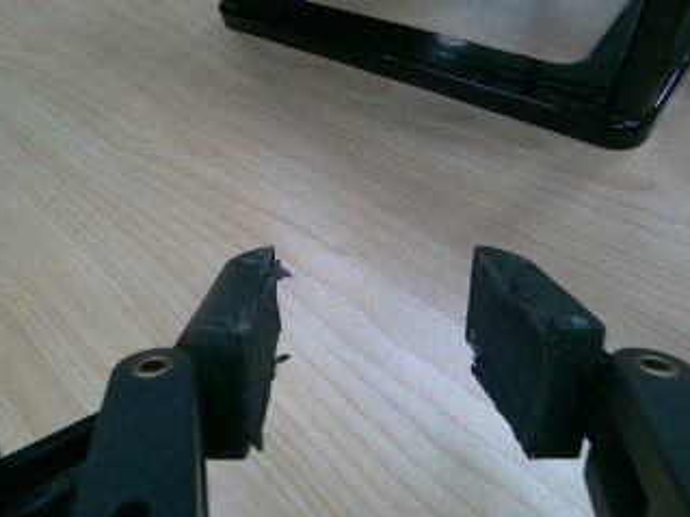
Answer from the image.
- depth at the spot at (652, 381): 64 mm.
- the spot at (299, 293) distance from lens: 198 mm.
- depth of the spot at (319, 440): 165 mm.
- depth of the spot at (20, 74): 344 mm.
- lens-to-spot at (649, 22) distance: 163 mm.
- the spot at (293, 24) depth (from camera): 283 mm.
